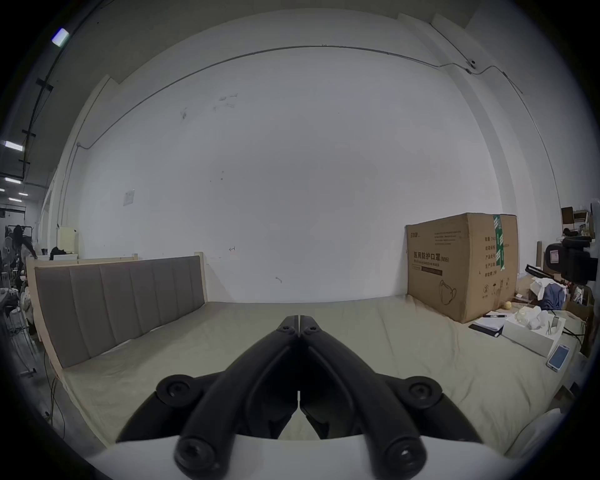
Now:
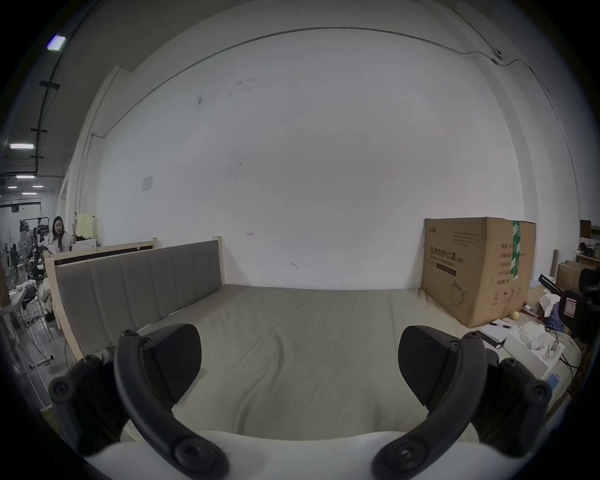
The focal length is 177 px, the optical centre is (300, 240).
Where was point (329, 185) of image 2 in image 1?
[310, 197]
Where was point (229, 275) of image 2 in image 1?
[212, 293]
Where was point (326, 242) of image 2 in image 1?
[309, 254]
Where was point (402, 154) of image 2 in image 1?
[380, 165]
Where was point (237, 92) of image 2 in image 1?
[221, 108]
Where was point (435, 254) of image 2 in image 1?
[419, 258]
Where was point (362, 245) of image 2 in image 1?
[346, 255]
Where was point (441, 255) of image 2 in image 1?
[425, 258]
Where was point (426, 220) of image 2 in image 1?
[407, 227]
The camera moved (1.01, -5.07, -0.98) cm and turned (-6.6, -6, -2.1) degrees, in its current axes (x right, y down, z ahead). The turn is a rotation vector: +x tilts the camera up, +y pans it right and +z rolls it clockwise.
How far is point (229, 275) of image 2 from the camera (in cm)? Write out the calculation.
Match in image 1: (212, 293)
Lens distortion: too large to triangulate
Depth ≈ 134.0 cm
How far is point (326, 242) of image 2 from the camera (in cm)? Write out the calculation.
Match in image 1: (309, 254)
Lens distortion: small
Corrected for the turn = (309, 254) rotated by (6.6, 6, 2.1) degrees = (328, 234)
Parallax in y = 234 - 242 = -8 px, too small to triangulate
Depth ≈ 118.1 cm
